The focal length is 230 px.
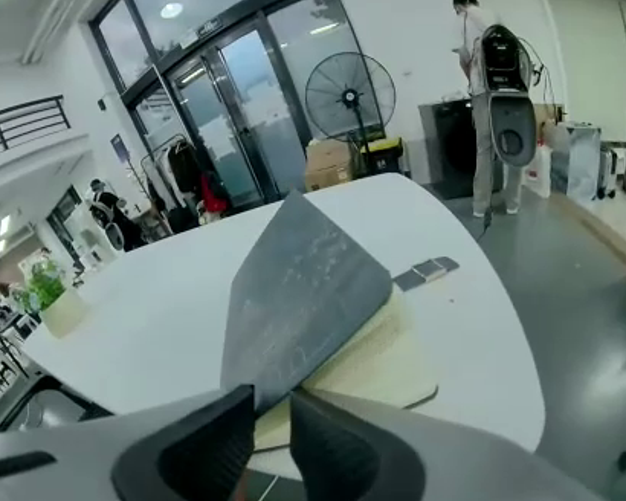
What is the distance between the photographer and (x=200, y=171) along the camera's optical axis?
9.967ft

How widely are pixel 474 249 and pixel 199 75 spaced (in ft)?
12.63

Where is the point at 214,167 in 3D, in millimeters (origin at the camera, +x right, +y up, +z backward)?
(-1524, 1364, -3347)

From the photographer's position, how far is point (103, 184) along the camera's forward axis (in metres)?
2.63

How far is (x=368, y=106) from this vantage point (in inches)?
101.66

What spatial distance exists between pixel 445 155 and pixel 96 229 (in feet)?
18.64

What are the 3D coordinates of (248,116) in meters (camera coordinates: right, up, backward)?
(-0.835, 1.875, -2.885)

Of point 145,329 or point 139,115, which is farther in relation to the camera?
point 139,115

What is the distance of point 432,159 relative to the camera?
2202mm

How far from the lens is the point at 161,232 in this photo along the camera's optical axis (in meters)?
3.62

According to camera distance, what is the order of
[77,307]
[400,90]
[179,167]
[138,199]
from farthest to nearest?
[138,199] > [179,167] > [400,90] > [77,307]

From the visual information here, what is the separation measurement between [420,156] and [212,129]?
2808 mm

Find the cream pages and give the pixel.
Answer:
[385,356]

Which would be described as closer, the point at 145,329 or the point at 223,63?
the point at 145,329

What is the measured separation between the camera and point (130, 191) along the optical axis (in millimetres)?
3346

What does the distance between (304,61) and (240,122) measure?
1.18m

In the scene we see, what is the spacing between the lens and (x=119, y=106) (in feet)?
8.87

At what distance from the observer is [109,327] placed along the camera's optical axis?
31.3cm
